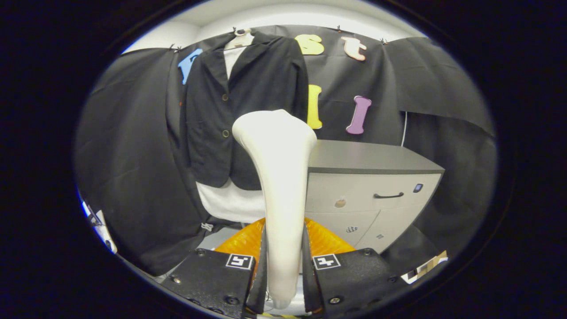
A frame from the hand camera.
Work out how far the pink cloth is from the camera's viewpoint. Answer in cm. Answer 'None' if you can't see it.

None

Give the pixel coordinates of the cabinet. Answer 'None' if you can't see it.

column 372, row 177

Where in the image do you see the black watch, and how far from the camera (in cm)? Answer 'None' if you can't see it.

None

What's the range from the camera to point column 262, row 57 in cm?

31.8 centimetres

